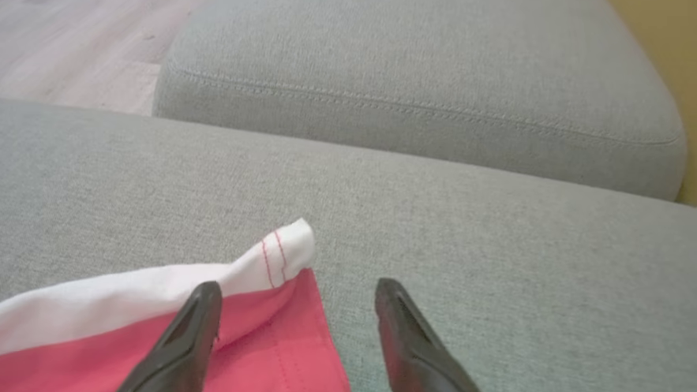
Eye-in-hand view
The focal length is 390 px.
Camera distance of the spot at pixel [295, 160] in inches? Just the number. 9.4
Camera distance of the spot at pixel [447, 79] in inches? Just the number. 15.6
Camera distance of the spot at pixel [338, 310] in inches? Just the number. 6.2
Camera distance of the spot at pixel [69, 330] in inches? Just the number. 4.3
Camera distance of the spot at pixel [38, 356] in inches? Just the number. 4.2
Camera distance of the spot at pixel [644, 55] in inches? Just the number. 18.5
From this vantage point, how far off is the spot at pixel [355, 240] in inches? Just the number. 7.5
Based on this photo, what's the distance between the spot at pixel [644, 55] and the spot at pixel [69, 330] in inches? Just the number. 22.4
